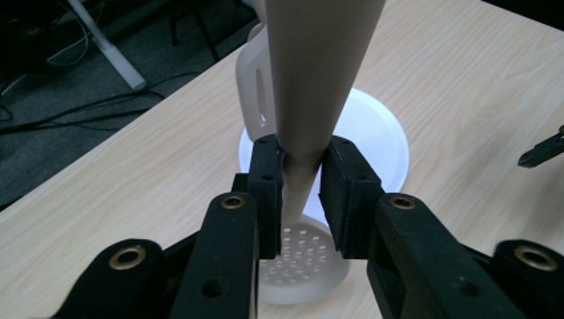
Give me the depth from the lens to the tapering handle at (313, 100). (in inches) 3 in
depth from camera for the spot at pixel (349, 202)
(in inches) 3 in
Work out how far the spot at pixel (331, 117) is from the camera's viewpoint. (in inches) 3 in
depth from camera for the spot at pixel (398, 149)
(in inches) 14 in
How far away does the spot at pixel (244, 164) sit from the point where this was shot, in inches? 14 in
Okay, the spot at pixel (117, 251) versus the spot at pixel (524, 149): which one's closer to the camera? the spot at pixel (117, 251)
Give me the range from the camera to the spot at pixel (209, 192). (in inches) 14 in
